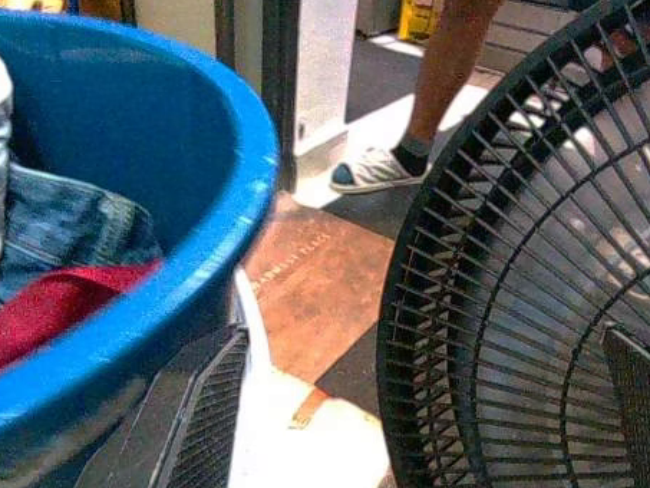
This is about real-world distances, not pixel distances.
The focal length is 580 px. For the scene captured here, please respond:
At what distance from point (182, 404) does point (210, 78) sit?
0.686 feet

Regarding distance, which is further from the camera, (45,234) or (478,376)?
(45,234)

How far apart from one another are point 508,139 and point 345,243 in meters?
0.883

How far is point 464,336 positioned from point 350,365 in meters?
0.646

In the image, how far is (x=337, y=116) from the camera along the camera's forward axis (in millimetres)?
1319

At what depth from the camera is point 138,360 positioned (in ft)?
0.432

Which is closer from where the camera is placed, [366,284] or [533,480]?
[533,480]

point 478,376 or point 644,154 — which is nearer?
point 644,154

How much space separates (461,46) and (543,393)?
3.301 ft

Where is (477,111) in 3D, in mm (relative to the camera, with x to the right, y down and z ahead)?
(61, -53, 231)

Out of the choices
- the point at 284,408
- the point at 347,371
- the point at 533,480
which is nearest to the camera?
the point at 533,480

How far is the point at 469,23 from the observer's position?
3.593 ft

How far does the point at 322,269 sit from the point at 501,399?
0.800 metres

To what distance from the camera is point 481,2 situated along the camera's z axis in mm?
1065

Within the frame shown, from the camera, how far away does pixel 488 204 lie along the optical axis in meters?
0.237

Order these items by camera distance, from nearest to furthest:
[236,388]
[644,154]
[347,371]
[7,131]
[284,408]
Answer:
[236,388] < [644,154] < [7,131] < [284,408] < [347,371]

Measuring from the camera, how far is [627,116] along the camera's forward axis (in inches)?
7.89

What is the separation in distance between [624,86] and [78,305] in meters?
0.256

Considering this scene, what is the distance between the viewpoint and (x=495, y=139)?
0.754ft

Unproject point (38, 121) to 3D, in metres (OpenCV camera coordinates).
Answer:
(-0.162, -0.069, 0.344)

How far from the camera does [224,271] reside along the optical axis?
15.3cm

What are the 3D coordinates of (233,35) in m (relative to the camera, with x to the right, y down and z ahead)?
(-0.155, -0.355, 1.017)

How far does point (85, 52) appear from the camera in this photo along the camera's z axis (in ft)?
1.066
